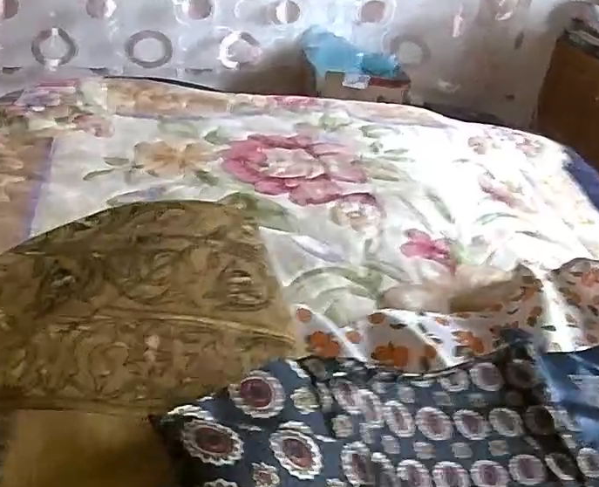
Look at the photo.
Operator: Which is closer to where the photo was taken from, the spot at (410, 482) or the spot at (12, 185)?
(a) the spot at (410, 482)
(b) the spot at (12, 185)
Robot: a
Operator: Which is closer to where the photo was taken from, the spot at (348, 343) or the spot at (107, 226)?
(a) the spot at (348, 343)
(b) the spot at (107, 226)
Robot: b
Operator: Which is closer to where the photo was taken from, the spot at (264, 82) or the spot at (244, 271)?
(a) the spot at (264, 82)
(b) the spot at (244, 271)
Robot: b
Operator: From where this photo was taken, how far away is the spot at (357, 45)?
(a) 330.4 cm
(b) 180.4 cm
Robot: b
